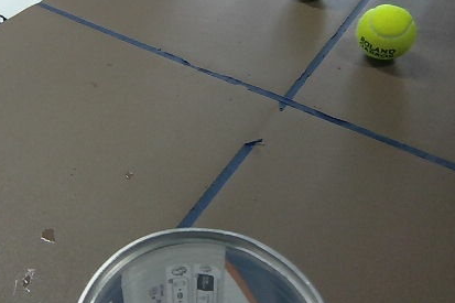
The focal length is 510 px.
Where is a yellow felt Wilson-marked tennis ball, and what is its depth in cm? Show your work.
Pixel: (386, 32)
Opposite edges: (376, 6), (396, 57)
Apparent span = sqrt((396 - 376)**2 + (57 - 6)**2) = 55 px
Actual span ~ 6.6 cm
Depth = focal length * actual span / apparent span = 510 * 6.6 / 55 = 61.2 cm
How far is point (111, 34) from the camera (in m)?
0.691
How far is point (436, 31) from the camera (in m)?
0.703
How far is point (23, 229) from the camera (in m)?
0.443
